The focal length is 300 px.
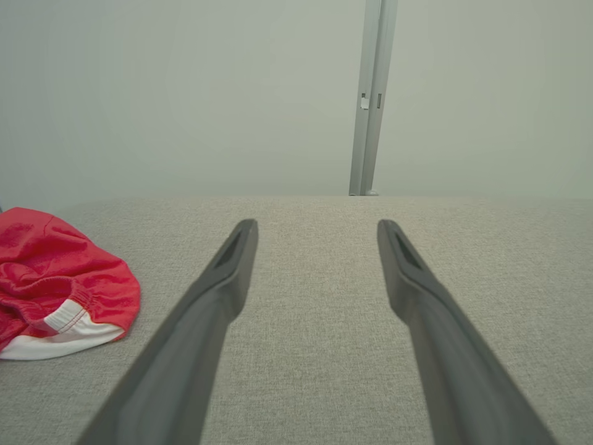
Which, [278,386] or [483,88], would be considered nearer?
[278,386]

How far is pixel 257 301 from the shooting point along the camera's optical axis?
11.31 inches

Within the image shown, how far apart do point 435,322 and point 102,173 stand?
93.2 cm

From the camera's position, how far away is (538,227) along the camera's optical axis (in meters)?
0.417

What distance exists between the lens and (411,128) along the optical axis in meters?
0.765

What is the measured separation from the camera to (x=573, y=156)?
2.593ft

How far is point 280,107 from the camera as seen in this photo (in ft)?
2.389

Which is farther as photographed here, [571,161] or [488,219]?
[571,161]

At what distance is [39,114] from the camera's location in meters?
0.730

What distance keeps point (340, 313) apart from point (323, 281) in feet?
0.137

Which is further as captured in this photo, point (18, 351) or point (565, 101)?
point (565, 101)

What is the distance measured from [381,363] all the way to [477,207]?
1.185 feet

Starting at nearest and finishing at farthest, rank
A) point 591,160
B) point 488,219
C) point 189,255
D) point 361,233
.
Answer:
point 189,255 → point 361,233 → point 488,219 → point 591,160

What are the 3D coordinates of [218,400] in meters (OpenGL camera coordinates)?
(-0.054, -0.125, -0.214)

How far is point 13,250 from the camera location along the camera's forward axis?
281mm

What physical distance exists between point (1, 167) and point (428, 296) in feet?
3.630

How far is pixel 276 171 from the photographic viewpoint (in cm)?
80.7

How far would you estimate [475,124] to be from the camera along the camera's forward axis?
75.6 centimetres

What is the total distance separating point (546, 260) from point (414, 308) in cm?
37.7

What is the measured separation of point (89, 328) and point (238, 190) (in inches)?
24.33

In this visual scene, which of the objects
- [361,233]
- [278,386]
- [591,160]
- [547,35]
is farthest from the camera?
[591,160]

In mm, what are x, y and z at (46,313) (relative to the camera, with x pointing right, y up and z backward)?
(-205, -75, -249)

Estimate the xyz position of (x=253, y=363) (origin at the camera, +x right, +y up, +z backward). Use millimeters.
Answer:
(-33, -109, -236)
